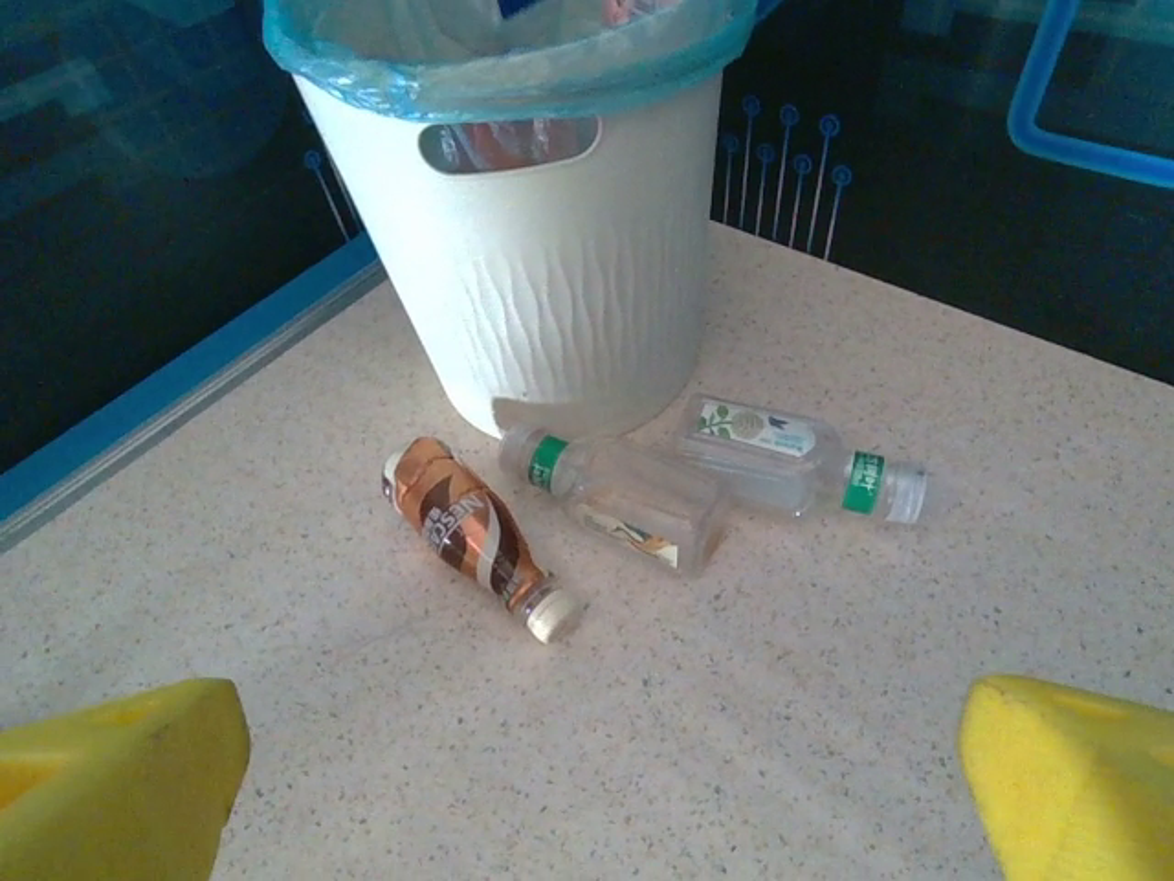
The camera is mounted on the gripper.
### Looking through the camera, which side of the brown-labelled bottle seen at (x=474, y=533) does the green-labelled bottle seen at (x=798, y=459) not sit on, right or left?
Left.

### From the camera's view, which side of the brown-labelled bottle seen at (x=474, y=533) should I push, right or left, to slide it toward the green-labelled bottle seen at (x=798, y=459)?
Left.

